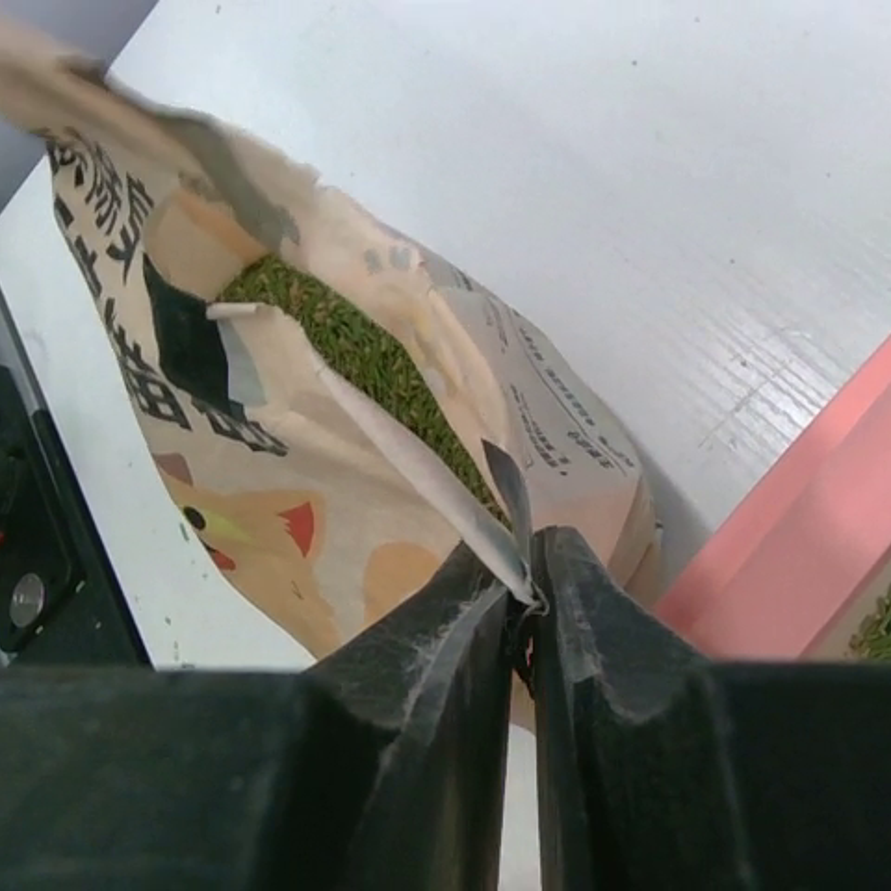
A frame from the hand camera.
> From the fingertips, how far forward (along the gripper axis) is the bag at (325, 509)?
0.032 m
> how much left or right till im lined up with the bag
0.050 m to the left
